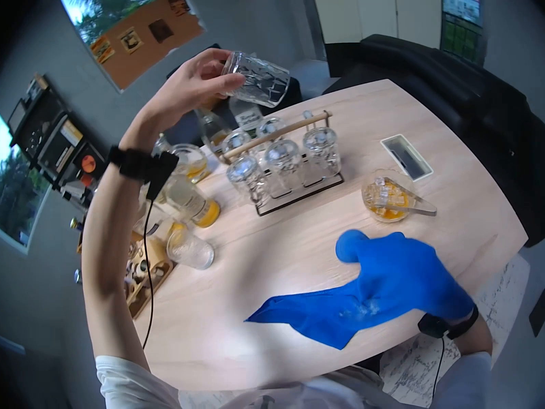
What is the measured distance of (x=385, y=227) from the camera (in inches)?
15.81

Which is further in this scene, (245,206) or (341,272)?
(245,206)

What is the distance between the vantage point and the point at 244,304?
16.89 inches

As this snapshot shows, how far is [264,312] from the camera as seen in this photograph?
1.294 feet

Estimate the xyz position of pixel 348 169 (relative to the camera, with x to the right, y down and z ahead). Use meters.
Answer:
(0.198, -0.095, 0.524)

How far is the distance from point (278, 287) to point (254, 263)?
0.257 ft

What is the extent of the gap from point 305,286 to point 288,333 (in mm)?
105

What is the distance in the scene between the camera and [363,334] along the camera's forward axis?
1.045 feet

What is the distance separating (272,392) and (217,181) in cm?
60.8

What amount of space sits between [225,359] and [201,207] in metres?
0.373

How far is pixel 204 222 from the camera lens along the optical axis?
54.9 centimetres

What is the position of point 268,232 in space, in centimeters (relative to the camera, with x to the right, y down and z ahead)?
(-0.8, 6.5, 48.4)

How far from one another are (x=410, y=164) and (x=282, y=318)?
493 mm

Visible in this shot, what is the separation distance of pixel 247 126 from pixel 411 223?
18.95 inches

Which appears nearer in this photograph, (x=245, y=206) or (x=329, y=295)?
(x=329, y=295)

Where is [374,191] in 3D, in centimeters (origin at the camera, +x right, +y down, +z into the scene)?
(23.1, -3.1, 43.8)

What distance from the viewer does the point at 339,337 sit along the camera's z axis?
12.55 inches

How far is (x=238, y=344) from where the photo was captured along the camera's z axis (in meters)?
0.378

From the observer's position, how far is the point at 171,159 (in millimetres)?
268

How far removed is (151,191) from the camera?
0.862ft
